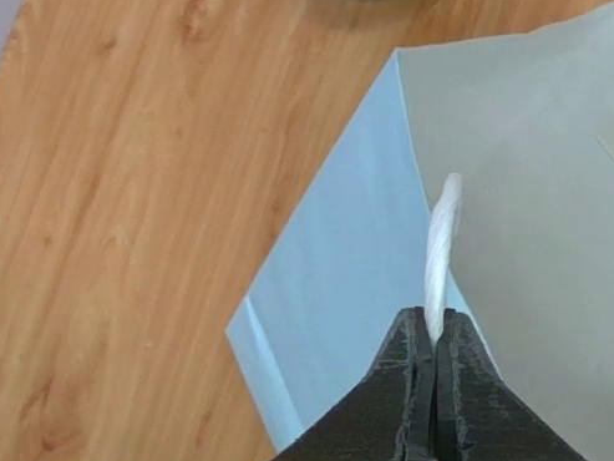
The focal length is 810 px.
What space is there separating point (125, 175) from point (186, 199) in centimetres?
5.3

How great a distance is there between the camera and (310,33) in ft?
1.889

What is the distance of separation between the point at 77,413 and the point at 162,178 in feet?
0.563

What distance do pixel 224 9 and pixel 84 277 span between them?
0.710 feet

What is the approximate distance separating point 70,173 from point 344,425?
56.5 cm

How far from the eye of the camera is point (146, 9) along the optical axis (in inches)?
24.71

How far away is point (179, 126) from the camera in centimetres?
59.9

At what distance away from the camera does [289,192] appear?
22.05 inches

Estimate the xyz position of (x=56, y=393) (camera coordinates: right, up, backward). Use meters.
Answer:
(-0.170, -0.113, -0.597)

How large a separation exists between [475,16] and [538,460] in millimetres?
494

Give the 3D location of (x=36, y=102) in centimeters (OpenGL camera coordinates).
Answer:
(-19.9, 9.6, -64.7)

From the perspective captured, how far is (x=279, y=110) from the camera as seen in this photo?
573 millimetres

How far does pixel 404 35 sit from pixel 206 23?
0.150 metres

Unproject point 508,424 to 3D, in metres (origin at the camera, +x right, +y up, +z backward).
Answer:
(0.023, -0.022, -0.089)

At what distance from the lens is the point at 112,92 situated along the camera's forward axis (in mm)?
624

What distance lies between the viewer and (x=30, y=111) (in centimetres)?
64.7

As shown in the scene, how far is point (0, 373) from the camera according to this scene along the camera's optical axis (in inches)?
24.23

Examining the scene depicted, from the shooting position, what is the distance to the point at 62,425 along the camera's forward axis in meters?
0.590
